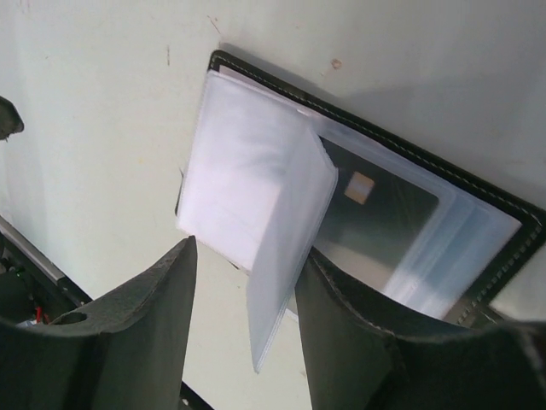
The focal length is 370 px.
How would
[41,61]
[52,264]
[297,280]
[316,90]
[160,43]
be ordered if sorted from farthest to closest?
[52,264]
[41,61]
[160,43]
[316,90]
[297,280]

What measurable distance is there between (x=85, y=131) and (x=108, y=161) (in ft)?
0.112

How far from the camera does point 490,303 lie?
0.463ft

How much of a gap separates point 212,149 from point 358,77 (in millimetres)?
83

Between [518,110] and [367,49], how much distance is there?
5.6 centimetres

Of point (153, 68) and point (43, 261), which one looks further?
point (43, 261)

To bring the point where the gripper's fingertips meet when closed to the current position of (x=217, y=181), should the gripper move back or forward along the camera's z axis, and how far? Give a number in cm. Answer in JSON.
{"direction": "forward", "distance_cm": 5.1}

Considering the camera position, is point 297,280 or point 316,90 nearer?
point 297,280

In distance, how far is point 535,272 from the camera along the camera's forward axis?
0.430ft

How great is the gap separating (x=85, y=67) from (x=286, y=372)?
0.248 m

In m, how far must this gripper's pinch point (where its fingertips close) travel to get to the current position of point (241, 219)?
0.048

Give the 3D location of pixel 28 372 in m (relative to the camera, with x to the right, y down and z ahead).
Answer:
(-0.027, 0.019, 0.039)

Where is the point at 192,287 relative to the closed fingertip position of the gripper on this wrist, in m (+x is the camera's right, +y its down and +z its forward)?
(-0.018, 0.014, -0.014)

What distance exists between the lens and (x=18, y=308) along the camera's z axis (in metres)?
0.389

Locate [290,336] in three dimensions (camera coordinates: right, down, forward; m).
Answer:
(0.009, 0.073, 0.206)

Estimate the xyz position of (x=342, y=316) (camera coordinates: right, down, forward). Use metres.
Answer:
(0.014, 0.023, 0.077)

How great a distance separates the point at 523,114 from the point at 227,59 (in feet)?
0.410

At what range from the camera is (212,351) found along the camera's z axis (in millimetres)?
253

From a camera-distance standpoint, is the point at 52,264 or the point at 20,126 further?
the point at 52,264

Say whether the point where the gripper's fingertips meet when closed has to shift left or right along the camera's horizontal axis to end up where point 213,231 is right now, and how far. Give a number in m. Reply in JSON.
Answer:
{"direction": "left", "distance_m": 0.023}

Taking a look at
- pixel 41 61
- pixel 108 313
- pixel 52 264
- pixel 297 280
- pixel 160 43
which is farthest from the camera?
pixel 52 264

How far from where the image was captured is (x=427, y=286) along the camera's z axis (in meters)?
0.148

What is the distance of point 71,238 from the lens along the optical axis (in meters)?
0.343

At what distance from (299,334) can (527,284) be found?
4.34 inches

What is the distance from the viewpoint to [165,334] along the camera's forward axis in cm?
9.0

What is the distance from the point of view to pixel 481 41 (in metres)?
0.124

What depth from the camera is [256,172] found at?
182mm
